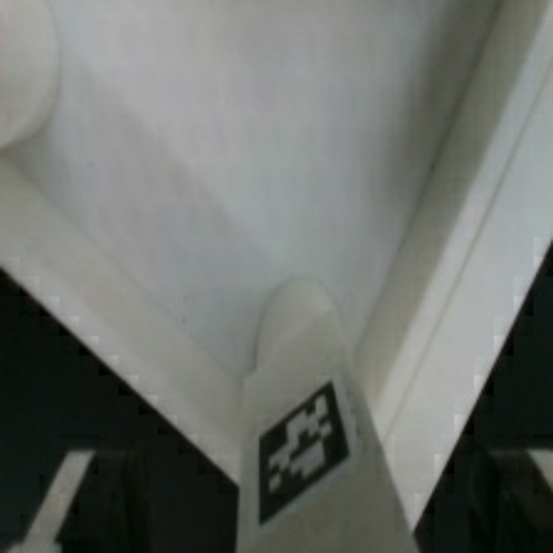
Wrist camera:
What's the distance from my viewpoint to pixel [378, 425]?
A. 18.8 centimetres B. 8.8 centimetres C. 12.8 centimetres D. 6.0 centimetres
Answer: C. 12.8 centimetres
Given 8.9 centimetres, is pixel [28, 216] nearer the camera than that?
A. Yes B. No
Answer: B. No
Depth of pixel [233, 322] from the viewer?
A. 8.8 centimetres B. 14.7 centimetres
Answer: B. 14.7 centimetres
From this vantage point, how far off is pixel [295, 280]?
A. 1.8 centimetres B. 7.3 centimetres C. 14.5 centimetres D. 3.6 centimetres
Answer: C. 14.5 centimetres
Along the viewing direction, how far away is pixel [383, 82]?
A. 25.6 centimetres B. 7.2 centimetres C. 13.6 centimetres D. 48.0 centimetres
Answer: C. 13.6 centimetres
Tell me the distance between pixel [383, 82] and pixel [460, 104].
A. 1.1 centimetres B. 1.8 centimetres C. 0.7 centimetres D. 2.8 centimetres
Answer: D. 2.8 centimetres
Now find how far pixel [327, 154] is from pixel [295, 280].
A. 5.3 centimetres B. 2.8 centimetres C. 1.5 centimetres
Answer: B. 2.8 centimetres
